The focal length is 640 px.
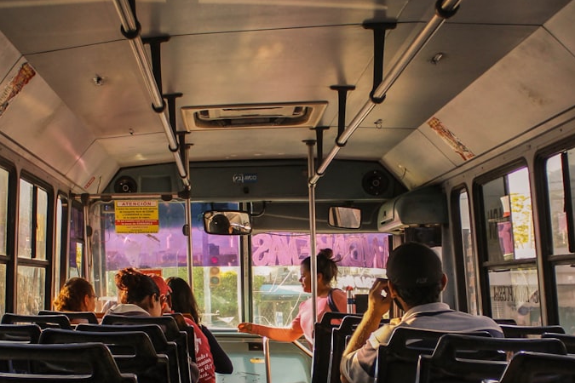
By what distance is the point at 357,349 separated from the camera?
8.70ft

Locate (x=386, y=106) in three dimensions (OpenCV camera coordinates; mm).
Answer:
(829, -708, 5425)

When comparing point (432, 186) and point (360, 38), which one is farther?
point (432, 186)

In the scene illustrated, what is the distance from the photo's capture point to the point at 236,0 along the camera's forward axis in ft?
11.0

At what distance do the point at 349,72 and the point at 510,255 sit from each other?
208cm

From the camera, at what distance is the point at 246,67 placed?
438 cm

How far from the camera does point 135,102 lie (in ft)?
17.0

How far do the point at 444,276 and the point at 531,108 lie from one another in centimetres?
224

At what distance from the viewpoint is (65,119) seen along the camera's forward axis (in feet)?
17.2

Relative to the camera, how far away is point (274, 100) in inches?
202

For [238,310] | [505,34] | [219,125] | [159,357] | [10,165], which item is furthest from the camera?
[238,310]

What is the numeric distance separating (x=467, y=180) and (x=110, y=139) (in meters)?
3.41

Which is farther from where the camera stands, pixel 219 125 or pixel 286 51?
pixel 219 125

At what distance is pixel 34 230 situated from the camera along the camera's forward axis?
5569mm

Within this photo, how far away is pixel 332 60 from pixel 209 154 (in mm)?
3044

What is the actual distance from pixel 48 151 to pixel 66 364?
3.34 m

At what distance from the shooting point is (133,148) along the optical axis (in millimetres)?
6660

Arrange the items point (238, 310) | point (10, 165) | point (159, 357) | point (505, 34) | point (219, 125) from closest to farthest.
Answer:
1. point (159, 357)
2. point (505, 34)
3. point (10, 165)
4. point (219, 125)
5. point (238, 310)

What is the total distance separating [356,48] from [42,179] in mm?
3045

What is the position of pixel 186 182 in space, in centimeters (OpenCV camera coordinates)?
(-93, -8, 602)

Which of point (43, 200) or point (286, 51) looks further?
point (43, 200)

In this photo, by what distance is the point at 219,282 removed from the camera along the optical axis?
288 inches

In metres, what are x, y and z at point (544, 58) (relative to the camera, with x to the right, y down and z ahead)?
(1.54, -0.79, 3.86)
